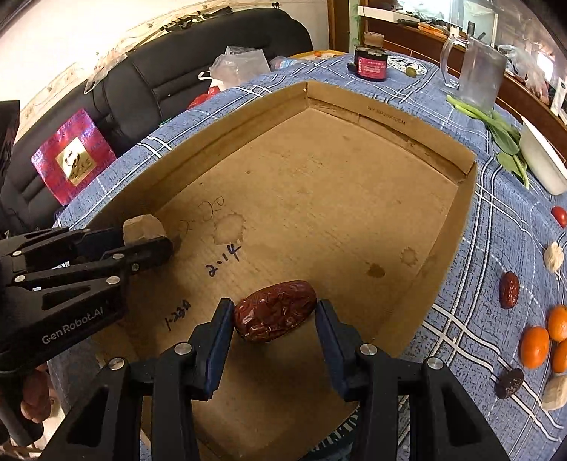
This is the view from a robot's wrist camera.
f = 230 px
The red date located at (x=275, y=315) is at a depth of 10.4 centimetres.
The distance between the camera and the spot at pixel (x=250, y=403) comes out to 10.0 centimetres.
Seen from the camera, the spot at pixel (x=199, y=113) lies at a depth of 26.1 centimetres.
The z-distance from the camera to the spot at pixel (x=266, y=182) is 18.6 centimetres.
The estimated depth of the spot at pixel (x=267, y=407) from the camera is 9.9 centimetres.
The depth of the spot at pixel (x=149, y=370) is 6.0 centimetres.
